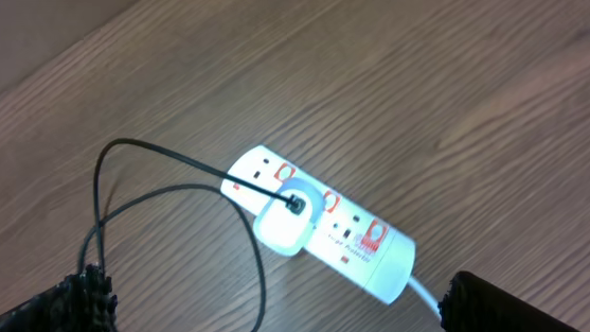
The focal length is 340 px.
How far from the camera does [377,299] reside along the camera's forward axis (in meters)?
0.351

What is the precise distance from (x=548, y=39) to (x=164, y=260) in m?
0.495

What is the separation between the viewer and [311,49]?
0.408 meters

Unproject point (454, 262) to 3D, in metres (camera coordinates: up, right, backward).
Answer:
(-0.098, 0.162, -0.354)

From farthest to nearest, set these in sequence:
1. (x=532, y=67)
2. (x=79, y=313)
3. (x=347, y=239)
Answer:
1. (x=532, y=67)
2. (x=347, y=239)
3. (x=79, y=313)

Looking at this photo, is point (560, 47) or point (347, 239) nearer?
point (347, 239)

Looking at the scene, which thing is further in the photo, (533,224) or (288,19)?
(288,19)

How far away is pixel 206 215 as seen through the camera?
1.234 feet

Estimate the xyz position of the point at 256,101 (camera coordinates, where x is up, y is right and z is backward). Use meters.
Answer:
(0.075, -0.045, -0.399)

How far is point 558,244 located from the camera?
13.88 inches

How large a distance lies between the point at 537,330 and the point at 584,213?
15.09 inches

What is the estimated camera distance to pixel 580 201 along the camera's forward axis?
0.360 meters

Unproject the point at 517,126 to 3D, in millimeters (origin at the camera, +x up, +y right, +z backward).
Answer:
(43, 241, -378)

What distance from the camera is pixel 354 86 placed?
39.6cm

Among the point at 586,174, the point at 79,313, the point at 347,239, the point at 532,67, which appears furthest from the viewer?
the point at 532,67

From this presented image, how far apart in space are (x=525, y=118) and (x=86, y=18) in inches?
20.78

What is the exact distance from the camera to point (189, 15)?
42.6 centimetres

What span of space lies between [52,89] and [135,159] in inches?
5.90

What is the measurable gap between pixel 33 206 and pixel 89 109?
0.425 feet

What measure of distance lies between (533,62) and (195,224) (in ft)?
1.375

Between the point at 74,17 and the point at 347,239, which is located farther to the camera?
the point at 74,17

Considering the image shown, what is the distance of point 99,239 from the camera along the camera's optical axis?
14.73 inches

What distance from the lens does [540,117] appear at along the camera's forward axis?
378 mm
